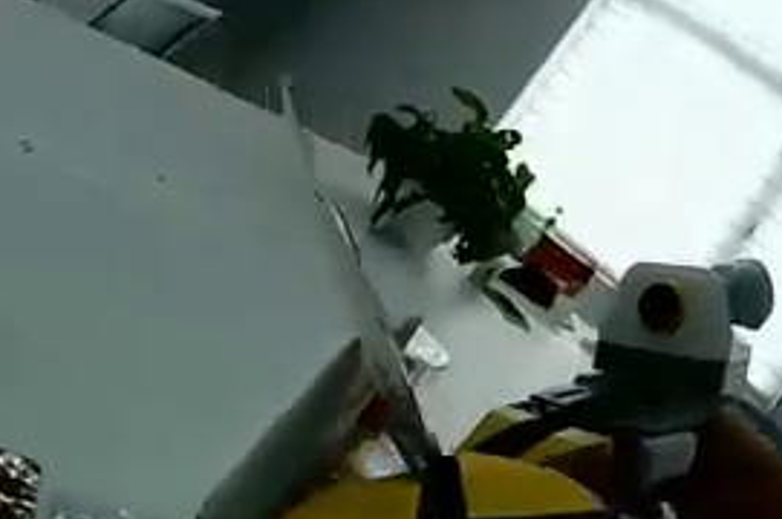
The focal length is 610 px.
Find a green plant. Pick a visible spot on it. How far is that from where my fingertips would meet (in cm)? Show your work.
Where the fingertips would meet: at (410, 412), depth ≈ 12.4 cm
Green plant: at (460, 171), depth ≈ 116.2 cm
Forward = object depth − fingertip depth = 116.2 − 12.4 = 103.8 cm
Right of the fingertips ≈ 7.5 cm
Down from the fingertips ≈ -6.2 cm
Straight-line distance = √(forward² + right² + down²) = √(103.8² + 7.5² + (-6.2)²) = 104.3 cm
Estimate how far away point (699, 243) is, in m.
2.391
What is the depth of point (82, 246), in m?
0.455
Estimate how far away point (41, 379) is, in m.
0.300
